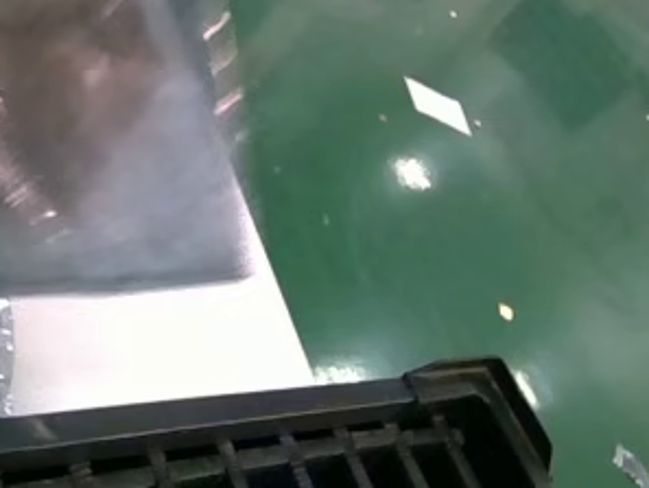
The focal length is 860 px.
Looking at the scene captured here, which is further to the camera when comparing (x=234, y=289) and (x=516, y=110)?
(x=516, y=110)

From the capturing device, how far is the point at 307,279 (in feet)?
6.467

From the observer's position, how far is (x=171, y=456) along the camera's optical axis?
39.0 centimetres

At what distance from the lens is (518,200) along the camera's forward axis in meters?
2.906

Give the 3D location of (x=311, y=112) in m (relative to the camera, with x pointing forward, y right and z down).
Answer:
(2.459, -0.041, -0.378)

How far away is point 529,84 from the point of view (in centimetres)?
367.6

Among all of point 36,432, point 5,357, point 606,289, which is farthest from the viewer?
point 606,289

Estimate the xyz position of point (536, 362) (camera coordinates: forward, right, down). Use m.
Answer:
(2.341, 0.540, 0.301)

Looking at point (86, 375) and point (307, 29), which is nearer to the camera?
point (86, 375)

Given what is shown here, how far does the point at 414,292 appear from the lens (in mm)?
2205

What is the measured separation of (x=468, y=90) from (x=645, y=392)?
4.063 ft

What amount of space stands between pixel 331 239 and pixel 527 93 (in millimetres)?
1793

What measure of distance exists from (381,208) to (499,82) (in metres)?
1.362

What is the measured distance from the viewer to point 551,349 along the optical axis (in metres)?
2.429

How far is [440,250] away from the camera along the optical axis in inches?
94.62

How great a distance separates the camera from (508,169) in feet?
9.879

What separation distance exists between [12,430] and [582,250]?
2.796 meters

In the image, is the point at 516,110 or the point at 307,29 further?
the point at 516,110

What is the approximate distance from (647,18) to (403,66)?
10.387ft

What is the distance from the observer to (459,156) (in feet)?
9.353

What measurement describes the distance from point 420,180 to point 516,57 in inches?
57.59

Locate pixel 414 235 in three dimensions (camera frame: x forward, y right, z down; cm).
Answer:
(237.3, 23.5, -2.7)

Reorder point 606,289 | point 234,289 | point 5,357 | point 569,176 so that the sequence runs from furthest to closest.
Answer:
point 569,176
point 606,289
point 234,289
point 5,357
